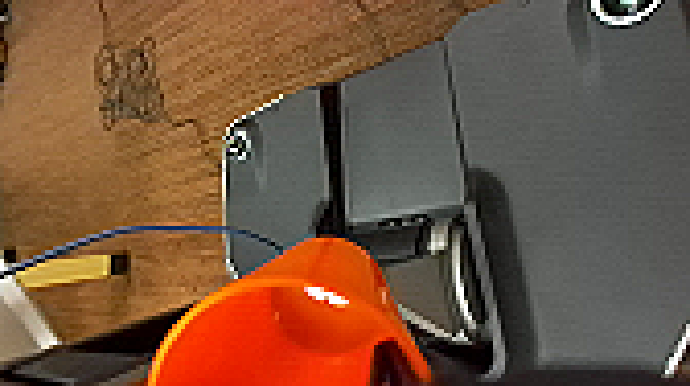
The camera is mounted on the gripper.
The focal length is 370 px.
From this vantage point, how far off is the surface at x=149, y=59? Use a full sentence.
The surface at x=149, y=59 appears at a camera distance of 1070 millimetres.
distance camera the surface at x=589, y=145
Use a full sentence.
The distance between the camera and the surface at x=589, y=145 comes out to 369 millimetres.
Distance, the surface at x=133, y=129 to the surface at x=589, y=145? Use a full sentence.
The estimated distance from the surface at x=589, y=145 to the surface at x=133, y=129 is 1186 millimetres.
